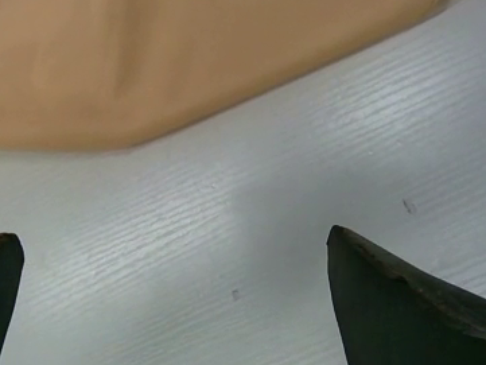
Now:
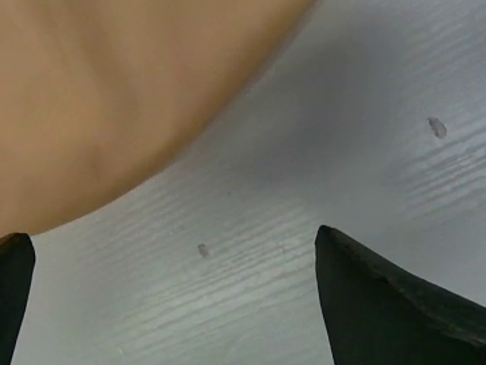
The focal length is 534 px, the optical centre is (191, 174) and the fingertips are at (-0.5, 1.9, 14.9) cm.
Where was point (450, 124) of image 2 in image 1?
[419, 206]
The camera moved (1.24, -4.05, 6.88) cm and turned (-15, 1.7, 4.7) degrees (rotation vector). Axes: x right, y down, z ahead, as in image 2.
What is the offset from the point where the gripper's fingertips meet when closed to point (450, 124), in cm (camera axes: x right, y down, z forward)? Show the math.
Match in image 1: (419, 206)
Lens distortion: small
With the camera's turn undone = (419, 206) rotated by (15, -1.7, -4.7) degrees = (402, 47)
Parallax in y = 47 - 124 = -77 px
Pixels from centre = 47 - 174 = -127 px
Depth = (focal length × move down - pixels from centre × move ahead) / parallax = (534 × (-4.05) - (-127) × 6.88) / (-77) = (-2162.7 - (-873.76)) / (-77) = -1288.94 / (-77) = 16.7 cm
Right of the camera = (x - centre x) × depth / focal length = (450 - 191) × 16.7 / 534 = 8.1 cm
Down from the camera = (y - centre y) × depth / focal length = (124 - 174) × 16.7 / 534 = -1.6 cm
Offset = (right, down, depth) - fingertips = (8.1, -1.6, 16.7) - (-0.5, 1.9, 14.9) = (8.6, -3.5, 1.8) cm
If I closed now, would that point be between the fingertips? no
